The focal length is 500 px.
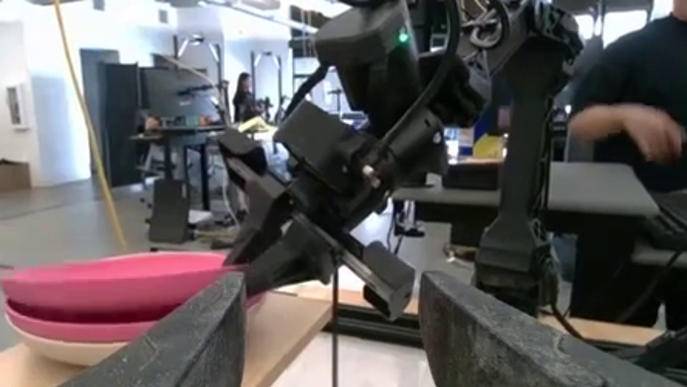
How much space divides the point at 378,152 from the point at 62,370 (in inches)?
10.35

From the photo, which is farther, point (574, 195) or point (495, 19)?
point (574, 195)

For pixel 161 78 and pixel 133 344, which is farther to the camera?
pixel 161 78

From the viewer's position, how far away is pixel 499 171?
3.249 ft

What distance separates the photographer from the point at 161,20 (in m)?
4.870

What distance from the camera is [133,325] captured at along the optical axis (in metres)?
0.285

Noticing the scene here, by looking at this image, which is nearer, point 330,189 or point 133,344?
point 133,344

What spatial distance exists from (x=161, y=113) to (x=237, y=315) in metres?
3.940

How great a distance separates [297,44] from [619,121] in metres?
3.947

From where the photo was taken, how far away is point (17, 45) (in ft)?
15.625

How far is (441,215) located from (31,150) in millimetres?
5257

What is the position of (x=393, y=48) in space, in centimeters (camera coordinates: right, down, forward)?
(3.2, -9.6, 34.1)

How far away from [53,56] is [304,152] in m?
5.649

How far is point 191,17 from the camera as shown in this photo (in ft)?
16.056

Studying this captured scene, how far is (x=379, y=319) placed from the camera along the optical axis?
724 mm

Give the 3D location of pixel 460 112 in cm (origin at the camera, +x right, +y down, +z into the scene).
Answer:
(9.1, -6.4, 41.3)

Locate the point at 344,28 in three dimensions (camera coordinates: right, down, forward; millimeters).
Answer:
(0, -110, 341)

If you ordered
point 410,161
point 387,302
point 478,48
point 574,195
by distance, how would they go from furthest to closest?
point 574,195
point 478,48
point 410,161
point 387,302

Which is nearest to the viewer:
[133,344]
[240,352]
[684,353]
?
[133,344]

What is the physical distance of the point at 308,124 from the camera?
0.317 m

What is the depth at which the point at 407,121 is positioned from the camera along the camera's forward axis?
0.370 meters

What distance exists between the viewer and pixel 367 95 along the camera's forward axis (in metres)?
0.356

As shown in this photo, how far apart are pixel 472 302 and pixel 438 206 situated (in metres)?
0.925
